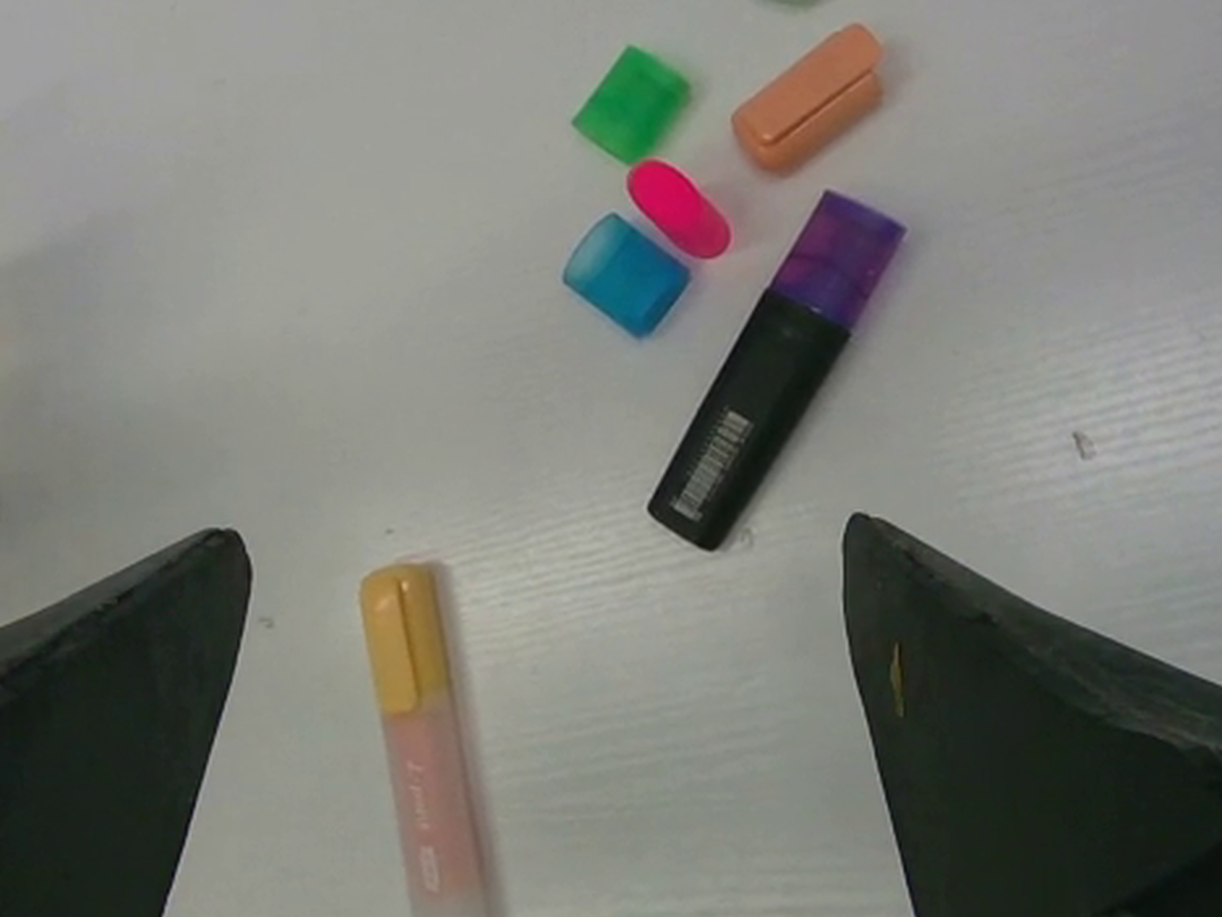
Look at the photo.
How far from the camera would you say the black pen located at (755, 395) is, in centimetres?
~28.6 centimetres.
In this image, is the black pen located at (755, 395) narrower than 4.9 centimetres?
Yes.
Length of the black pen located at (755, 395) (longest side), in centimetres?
~10.3 centimetres.
